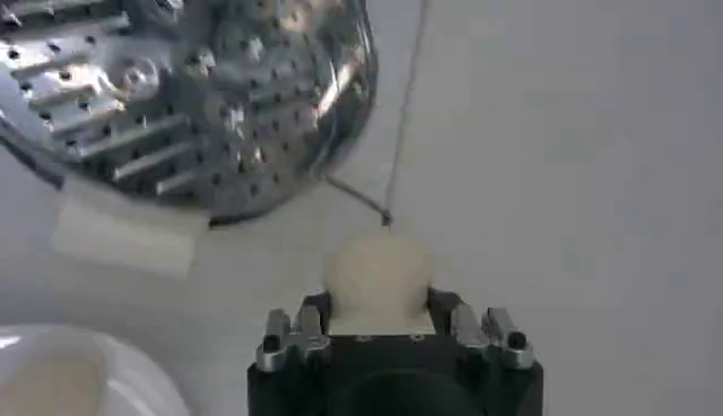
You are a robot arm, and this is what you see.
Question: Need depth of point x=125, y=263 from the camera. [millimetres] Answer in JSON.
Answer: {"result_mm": 233}

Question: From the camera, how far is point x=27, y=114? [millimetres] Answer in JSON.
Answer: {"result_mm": 254}

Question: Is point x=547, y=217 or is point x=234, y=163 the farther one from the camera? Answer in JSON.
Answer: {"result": "point x=547, y=217"}

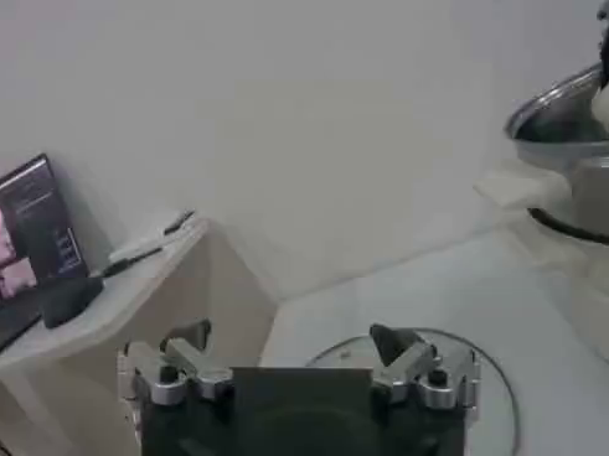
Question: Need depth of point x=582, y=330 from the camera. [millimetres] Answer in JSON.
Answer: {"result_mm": 394}

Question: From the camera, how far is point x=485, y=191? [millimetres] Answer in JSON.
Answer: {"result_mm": 346}

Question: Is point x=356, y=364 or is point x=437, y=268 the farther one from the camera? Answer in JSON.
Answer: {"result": "point x=437, y=268"}

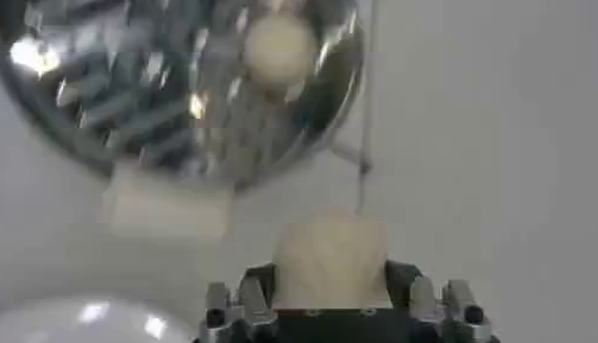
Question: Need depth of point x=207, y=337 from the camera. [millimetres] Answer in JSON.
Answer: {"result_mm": 121}

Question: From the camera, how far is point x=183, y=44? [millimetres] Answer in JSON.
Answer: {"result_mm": 360}

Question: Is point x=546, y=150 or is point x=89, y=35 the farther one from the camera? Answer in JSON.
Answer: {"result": "point x=546, y=150"}

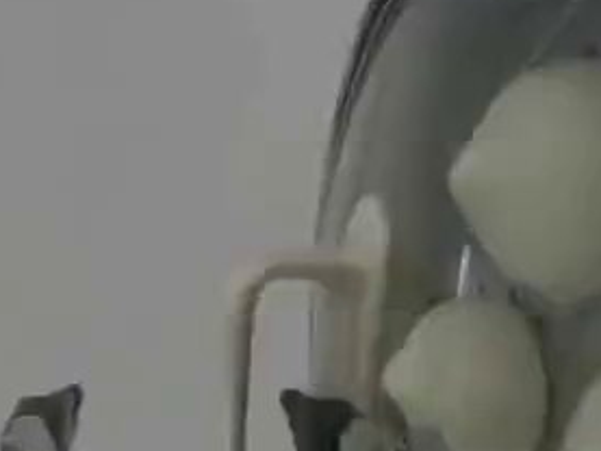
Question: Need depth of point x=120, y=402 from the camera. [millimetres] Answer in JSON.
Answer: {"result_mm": 531}

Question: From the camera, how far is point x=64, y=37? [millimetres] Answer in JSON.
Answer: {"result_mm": 502}

